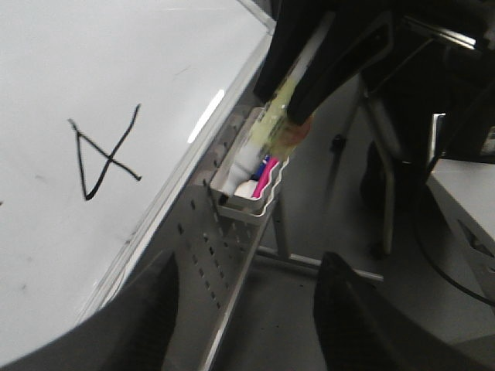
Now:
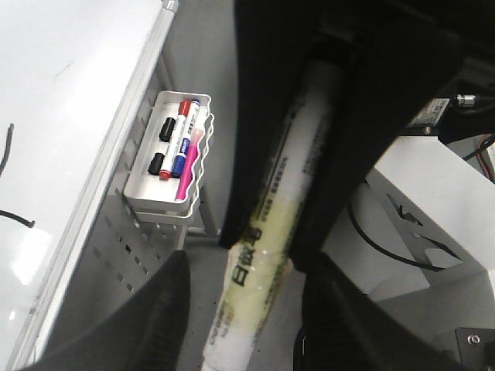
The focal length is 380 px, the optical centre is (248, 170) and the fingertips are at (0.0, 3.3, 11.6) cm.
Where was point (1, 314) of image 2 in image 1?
[105, 238]
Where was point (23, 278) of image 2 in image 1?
[126, 217]
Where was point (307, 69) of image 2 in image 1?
[322, 16]
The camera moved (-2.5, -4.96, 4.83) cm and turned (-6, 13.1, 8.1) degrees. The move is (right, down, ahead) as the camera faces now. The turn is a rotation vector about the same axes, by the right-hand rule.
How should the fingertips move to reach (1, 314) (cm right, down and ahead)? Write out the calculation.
Match in image 1: (105, 238)
Lens distortion: small
With the camera's turn undone = (105, 238) rotated by (6, -13.1, -8.1) degrees = (8, 231)
Parallax in y = 231 − 314 = -83 px
Pixels from centre = 231 − 170 = 61 px
Depth = (focal length × move down − pixels from centre × move ahead) / parallax = (380 × (-4.96) − 61 × 4.83) / (-83) = (-1884.8 − 294.63) / (-83) = -2179.43 / (-83) = 26.3 cm
Right of the camera ≈ -16.9 cm
Down from the camera ≈ 9.9 cm
From the fingertips = (right, down, depth) − fingertips = (-16.9, 9.9, 26.3) − (0.0, 3.3, 11.6) = (-16.9, 6.6, 14.7) cm
Would the fingertips close on that exact spot? no
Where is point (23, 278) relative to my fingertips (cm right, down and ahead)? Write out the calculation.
Match in image 1: (126, 217)
Lens distortion: small
With the camera's turn undone = (126, 217) rotated by (6, -13.1, -8.1) degrees = (29, 205)
Parallax in y = 205 − 278 = -73 px
Pixels from centre = 205 − 170 = 35 px
Depth = (focal length × move down − pixels from centre × move ahead) / parallax = (380 × (-4.96) − 35 × 4.83) / (-73) = (-1884.8 − 169.05) / (-73) = -2053.85 / (-73) = 28.1 cm
Right of the camera ≈ -16.4 cm
Down from the camera ≈ 7.9 cm
From the fingertips = (right, down, depth) − fingertips = (-16.4, 7.9, 28.1) − (0.0, 3.3, 11.6) = (-16.4, 4.6, 16.5) cm
Would the fingertips close on that exact spot? no
